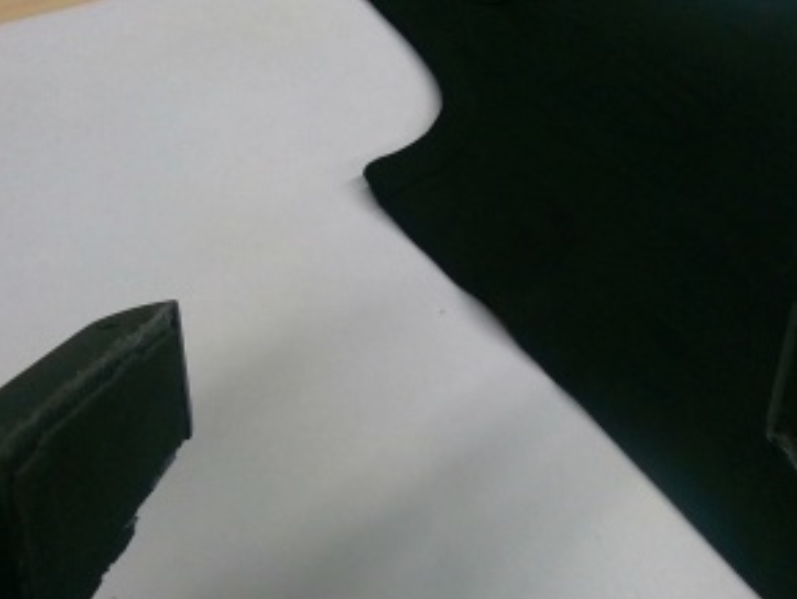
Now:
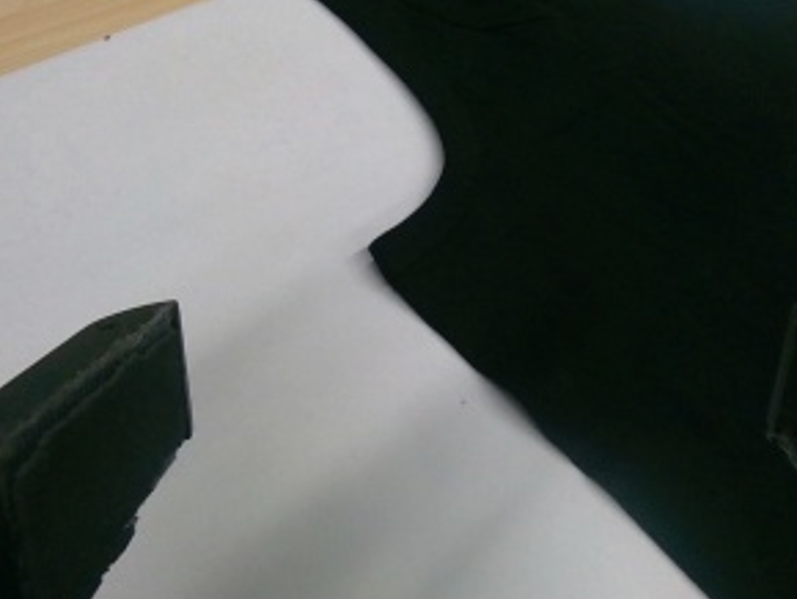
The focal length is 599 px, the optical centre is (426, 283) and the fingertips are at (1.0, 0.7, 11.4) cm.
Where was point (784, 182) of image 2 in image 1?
[770, 147]
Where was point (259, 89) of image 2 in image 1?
[273, 40]
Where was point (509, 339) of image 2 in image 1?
[491, 259]
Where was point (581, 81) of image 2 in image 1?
[578, 50]
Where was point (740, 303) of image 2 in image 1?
[720, 244]
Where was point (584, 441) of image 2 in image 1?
[558, 352]
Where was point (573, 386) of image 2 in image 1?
[550, 304]
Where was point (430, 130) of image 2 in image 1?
[430, 80]
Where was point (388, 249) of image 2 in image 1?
[381, 173]
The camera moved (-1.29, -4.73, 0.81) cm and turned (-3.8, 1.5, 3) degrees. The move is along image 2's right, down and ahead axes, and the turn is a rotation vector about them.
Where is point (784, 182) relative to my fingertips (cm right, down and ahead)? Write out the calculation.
Match in image 1: (770, 147)
Lens distortion: small
Without the rotation = (770, 147) rotated by (3.8, -1.5, -3) degrees = (747, 89)
Disparity in y = 89 - 182 = -93 px
Pixels from centre = 89 - 283 = -194 px
Depth = (focal length · move down - pixels from centre · move ahead) / disparity = (599 · (-4.73) - (-194) · 0.81) / (-93) = (-2833.27 - (-157.14)) / (-93) = -2676.13 / (-93) = 28.8 cm
Right of the camera ≈ 17.4 cm
Down from the camera ≈ -4.9 cm
Offset = (right, down, depth) - fingertips = (17.4, -4.9, 28.8) - (1.0, 0.7, 11.4) = (16.4, -5.6, 17.4) cm
Would the fingertips close on that exact spot? no
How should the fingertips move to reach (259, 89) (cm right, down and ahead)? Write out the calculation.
Match in image 1: (273, 40)
Lens distortion: small
Without the rotation = (273, 40) rotated by (3.8, -1.5, -3) degrees = (237, 0)
Disparity in y = 0 - 89 = -89 px
Pixels from centre = 0 - 283 = -283 px
Depth = (focal length · move down - pixels from centre · move ahead) / disparity = (599 · (-4.73) - (-283) · 0.81) / (-89) = (-2833.27 - (-229.23)) / (-89) = -2604.04 / (-89) = 29.3 cm
Right of the camera = (x - centre x) · depth / focal length = (259 - 426) · 29.3 / 599 = -8.2 cm
Down from the camera = (y - centre y) · depth / focal length = (89 - 283) · 29.3 / 599 = -9.5 cm
Offset = (right, down, depth) - fingertips = (-8.2, -9.5, 29.3) - (1.0, 0.7, 11.4) = (-9.2, -10.2, 17.9) cm
Would the fingertips close on that exact spot? no
